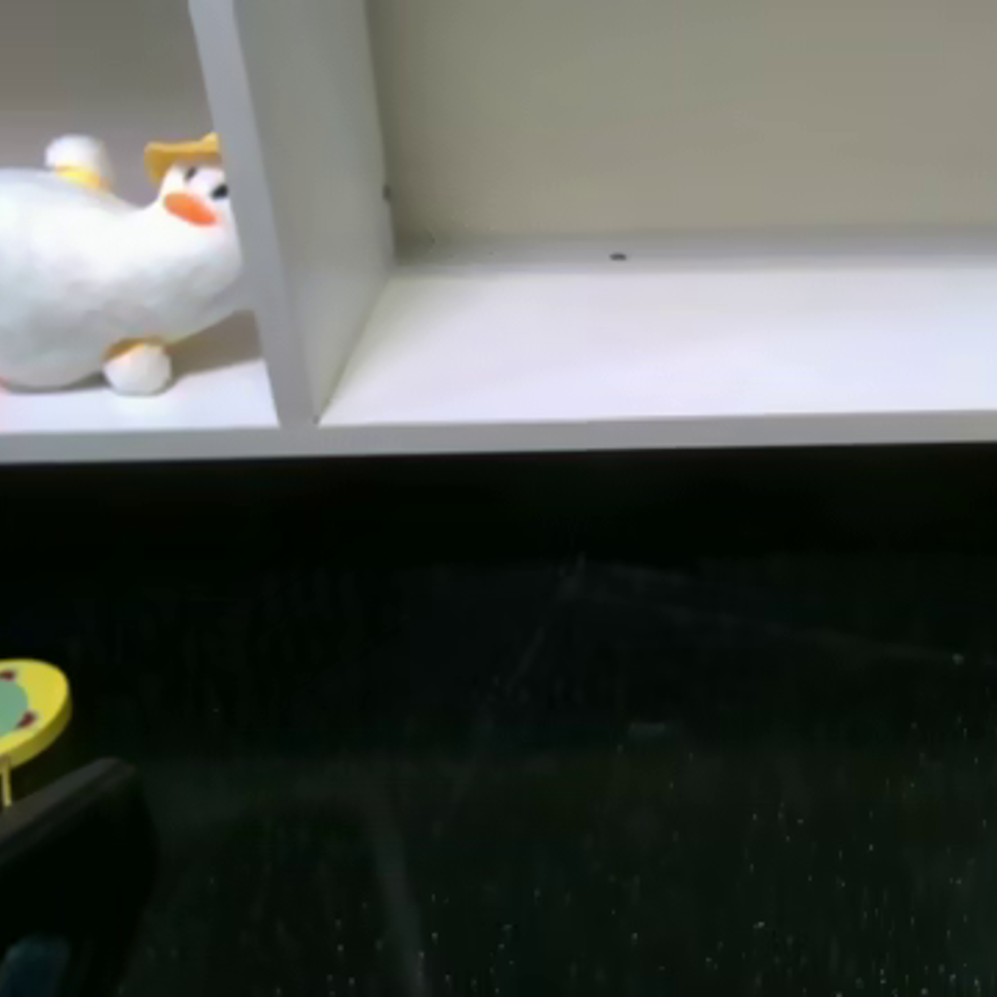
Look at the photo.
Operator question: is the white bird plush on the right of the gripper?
no
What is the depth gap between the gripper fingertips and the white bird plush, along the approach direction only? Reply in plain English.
About 235 mm along the axis.
